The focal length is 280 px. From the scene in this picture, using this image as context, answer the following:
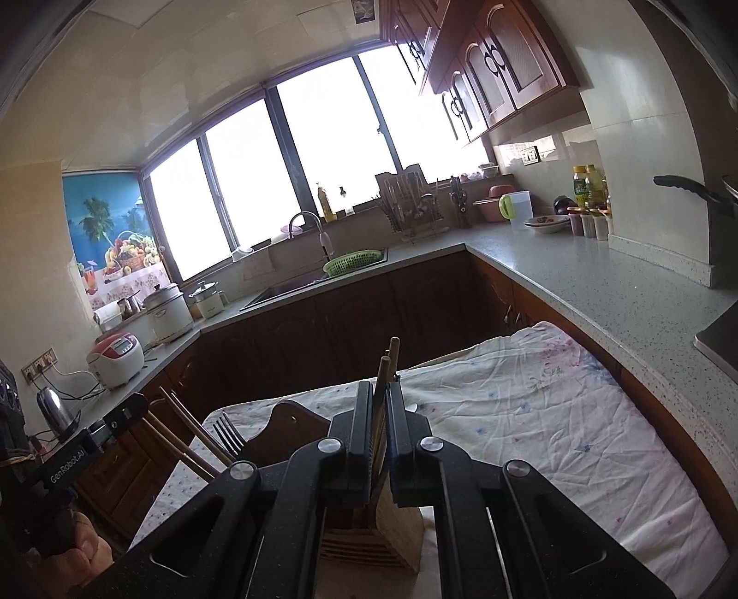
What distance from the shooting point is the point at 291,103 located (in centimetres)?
153.4

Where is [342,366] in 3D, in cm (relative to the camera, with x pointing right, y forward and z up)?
(-15.5, 138.5, -24.9)

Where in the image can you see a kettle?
(56, 410)

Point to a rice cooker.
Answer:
(116, 360)

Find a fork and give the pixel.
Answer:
[229,436]

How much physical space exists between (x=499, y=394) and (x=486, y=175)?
1629mm

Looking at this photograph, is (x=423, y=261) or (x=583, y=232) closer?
(x=583, y=232)

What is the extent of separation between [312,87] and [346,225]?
1.106 m

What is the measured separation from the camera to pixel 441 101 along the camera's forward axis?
53.74 inches

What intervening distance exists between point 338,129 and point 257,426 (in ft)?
6.074

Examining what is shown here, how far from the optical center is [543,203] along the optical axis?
1250 millimetres

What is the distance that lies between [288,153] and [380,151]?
635mm

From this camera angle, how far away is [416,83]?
128.3cm

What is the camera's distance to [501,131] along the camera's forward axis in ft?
3.597

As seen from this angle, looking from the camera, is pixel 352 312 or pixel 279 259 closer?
pixel 352 312

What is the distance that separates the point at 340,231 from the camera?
164.5 centimetres

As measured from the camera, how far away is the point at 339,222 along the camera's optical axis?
1.636 meters

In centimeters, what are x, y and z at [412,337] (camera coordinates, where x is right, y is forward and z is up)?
(17.4, 131.0, -9.9)

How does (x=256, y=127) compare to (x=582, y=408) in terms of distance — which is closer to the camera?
(x=582, y=408)

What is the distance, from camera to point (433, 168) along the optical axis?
1679mm
